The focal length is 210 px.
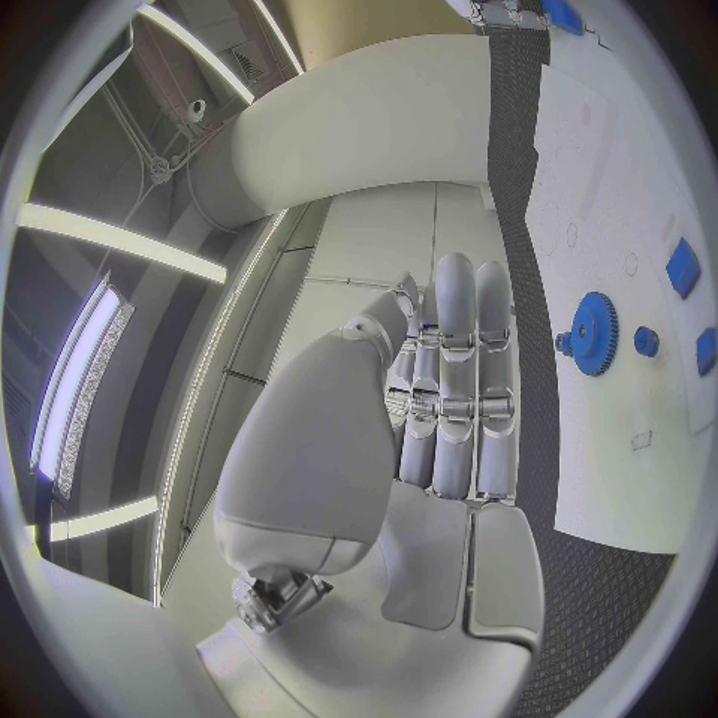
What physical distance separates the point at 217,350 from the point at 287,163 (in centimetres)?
123.5

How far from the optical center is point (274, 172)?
103.4cm

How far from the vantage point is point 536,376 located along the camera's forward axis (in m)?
0.240

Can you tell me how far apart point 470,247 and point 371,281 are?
627mm

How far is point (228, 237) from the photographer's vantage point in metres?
1.496

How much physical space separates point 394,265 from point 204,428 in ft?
5.936

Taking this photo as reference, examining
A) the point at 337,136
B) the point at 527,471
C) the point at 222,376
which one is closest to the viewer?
the point at 527,471

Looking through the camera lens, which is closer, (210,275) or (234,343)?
(210,275)

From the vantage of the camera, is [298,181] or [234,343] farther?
[234,343]

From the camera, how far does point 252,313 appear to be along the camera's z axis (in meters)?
1.665

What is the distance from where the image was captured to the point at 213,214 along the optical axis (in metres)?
1.304

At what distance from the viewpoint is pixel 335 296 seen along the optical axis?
1.203 metres

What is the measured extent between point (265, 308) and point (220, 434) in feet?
3.097

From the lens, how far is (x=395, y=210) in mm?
1282

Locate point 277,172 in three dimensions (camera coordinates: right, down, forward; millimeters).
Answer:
(-544, -975, 1033)

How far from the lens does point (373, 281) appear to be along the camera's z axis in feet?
3.803

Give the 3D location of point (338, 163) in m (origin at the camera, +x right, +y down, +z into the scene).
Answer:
(-0.133, -0.909, 0.957)

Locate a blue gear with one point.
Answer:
(594, 334)
